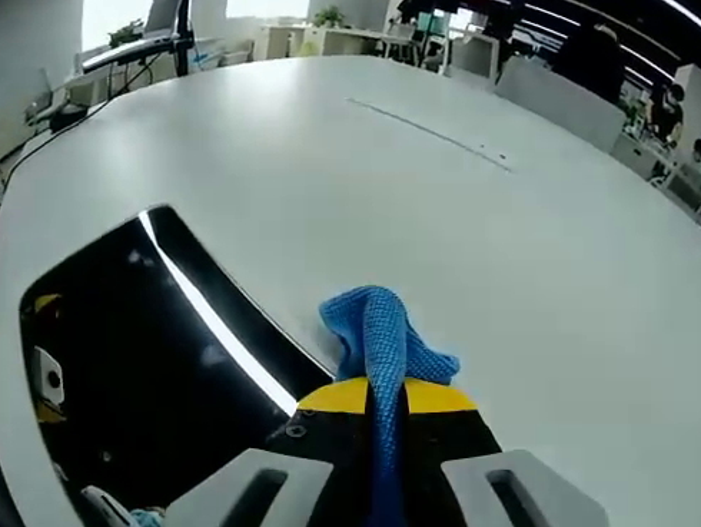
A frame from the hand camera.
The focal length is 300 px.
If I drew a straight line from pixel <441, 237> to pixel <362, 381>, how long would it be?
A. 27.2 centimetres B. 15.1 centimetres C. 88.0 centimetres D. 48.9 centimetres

B. 15.1 centimetres

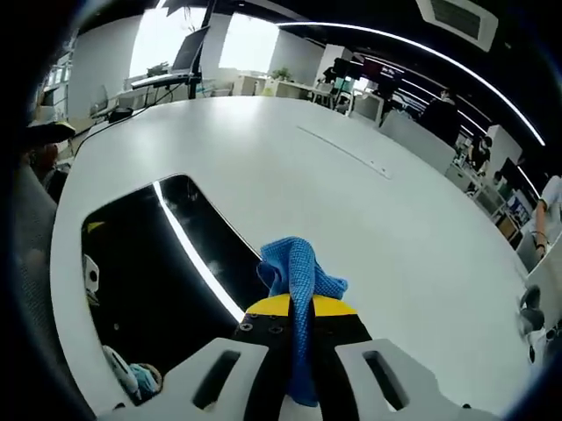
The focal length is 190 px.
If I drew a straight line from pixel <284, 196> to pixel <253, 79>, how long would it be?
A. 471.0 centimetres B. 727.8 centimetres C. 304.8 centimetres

A. 471.0 centimetres

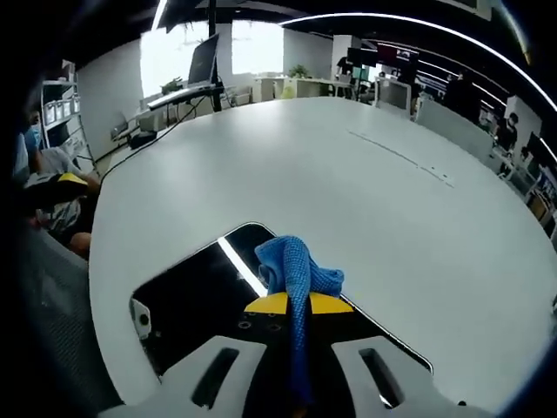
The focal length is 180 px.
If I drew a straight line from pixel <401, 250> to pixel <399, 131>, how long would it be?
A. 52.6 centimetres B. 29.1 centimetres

A. 52.6 centimetres

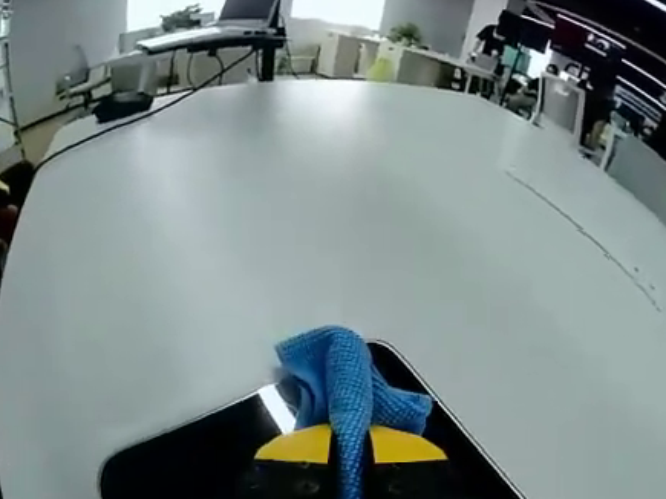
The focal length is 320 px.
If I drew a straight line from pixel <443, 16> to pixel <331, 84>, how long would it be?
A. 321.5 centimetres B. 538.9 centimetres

B. 538.9 centimetres

